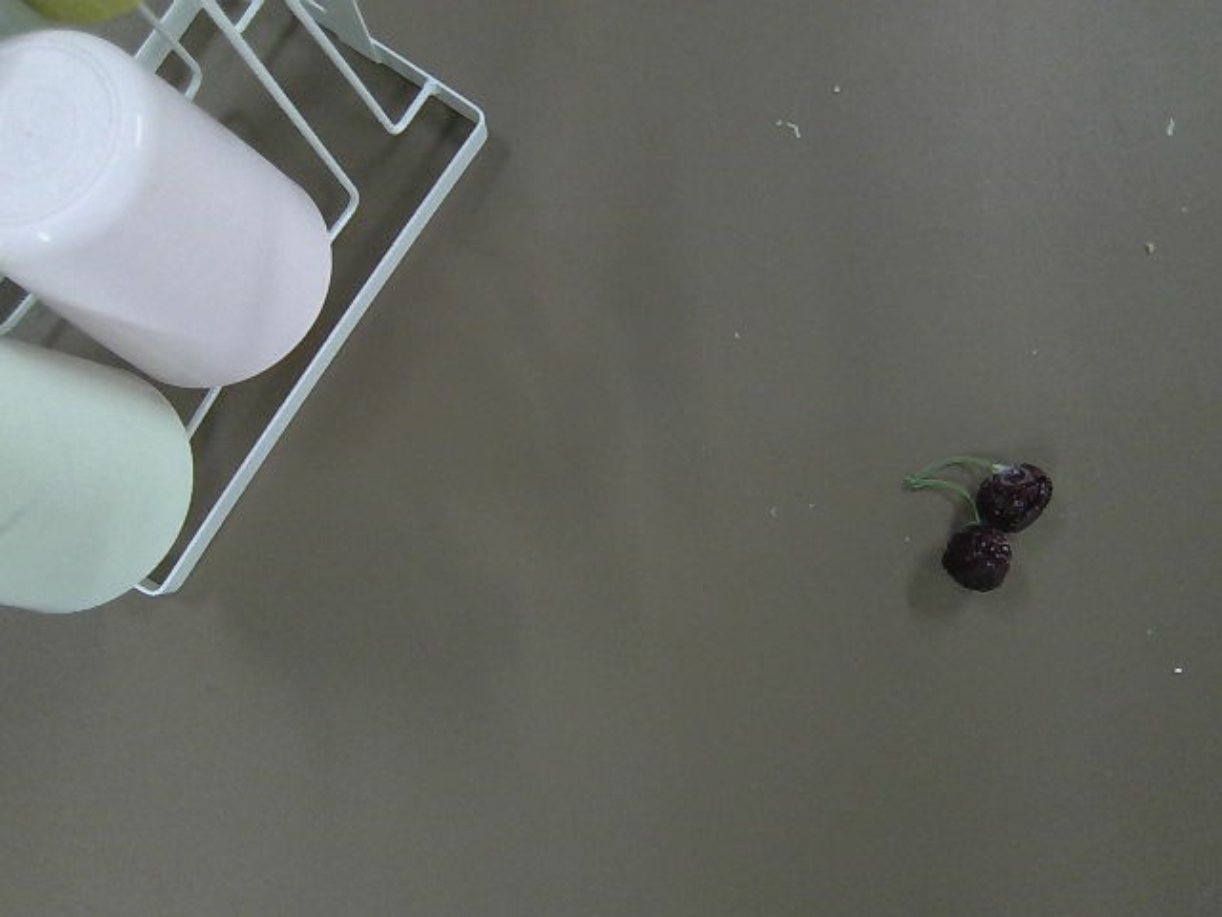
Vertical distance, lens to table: 35.7 centimeters
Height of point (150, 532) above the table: 9.6 centimeters
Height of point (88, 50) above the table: 16.2 centimeters
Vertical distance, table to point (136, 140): 16.1 centimeters
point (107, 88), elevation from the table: 16.2 centimeters
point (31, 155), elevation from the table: 16.2 centimeters
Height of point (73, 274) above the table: 15.0 centimeters
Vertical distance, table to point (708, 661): 0.0 centimeters
